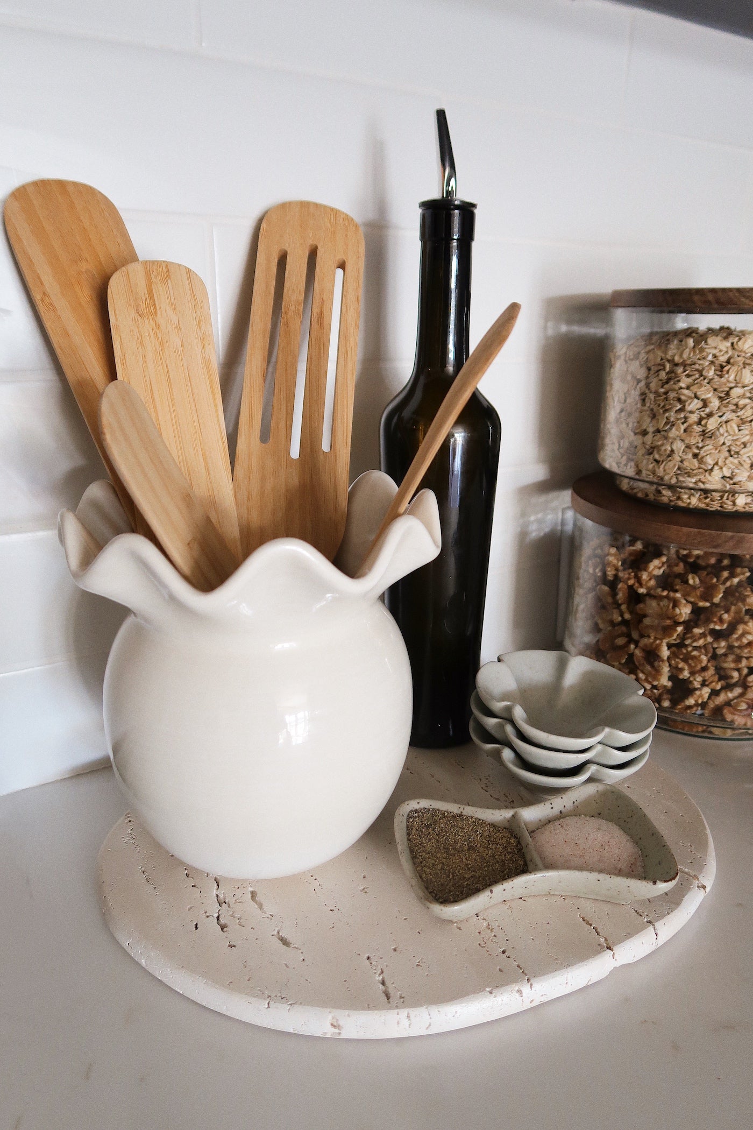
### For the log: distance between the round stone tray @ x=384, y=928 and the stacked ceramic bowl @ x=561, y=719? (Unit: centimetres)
16.6 centimetres

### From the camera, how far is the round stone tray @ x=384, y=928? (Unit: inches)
17.3 inches

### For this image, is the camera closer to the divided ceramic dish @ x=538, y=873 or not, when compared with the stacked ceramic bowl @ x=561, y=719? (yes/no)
Yes

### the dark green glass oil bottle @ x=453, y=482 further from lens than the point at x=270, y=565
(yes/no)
Yes

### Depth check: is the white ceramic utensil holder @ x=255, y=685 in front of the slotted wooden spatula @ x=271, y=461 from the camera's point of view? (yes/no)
Yes

